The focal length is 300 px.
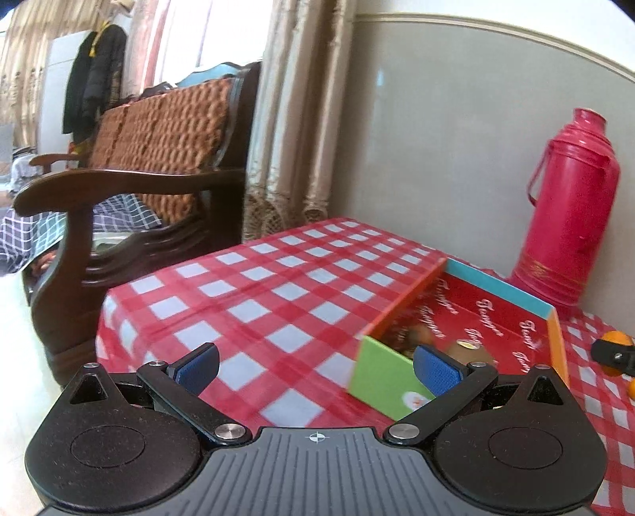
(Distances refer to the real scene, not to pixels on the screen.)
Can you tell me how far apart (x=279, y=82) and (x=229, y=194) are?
315mm

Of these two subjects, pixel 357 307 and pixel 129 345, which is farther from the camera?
pixel 357 307

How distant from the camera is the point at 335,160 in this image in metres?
0.72

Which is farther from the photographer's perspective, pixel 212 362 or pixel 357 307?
pixel 357 307

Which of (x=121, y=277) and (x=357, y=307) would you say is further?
(x=121, y=277)

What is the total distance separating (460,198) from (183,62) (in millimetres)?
1489

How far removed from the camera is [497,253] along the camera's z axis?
21.27 inches

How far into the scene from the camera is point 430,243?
2.063 feet

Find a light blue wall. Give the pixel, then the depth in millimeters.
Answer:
[500, 288], 334 millimeters

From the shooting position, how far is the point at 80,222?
444 millimetres

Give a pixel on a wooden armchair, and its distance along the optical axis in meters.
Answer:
(131, 187), 0.498 meters

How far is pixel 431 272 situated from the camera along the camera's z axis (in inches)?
12.35

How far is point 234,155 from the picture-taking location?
28.68 inches

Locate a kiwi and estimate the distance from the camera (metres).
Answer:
(474, 351), 0.212 metres

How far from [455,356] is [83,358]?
0.73 metres

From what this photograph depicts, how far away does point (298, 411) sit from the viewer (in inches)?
7.77

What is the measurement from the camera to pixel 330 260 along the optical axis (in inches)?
17.64

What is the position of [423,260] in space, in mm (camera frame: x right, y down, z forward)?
(193, -25, 517)

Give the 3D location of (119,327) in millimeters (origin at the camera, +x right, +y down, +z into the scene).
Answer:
(-201, 53, 249)

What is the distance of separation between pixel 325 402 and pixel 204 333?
0.412 feet
